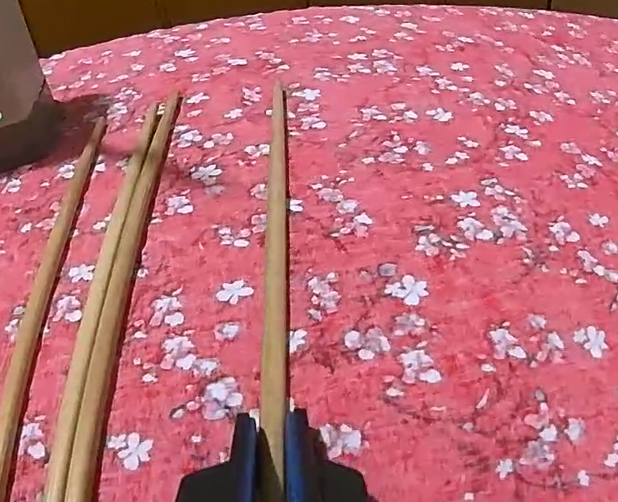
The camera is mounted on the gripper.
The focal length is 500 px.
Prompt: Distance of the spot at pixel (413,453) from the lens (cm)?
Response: 12.3 cm.

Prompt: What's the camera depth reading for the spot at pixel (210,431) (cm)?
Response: 12.9 cm.

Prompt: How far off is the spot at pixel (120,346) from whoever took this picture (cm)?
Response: 14.9 cm.

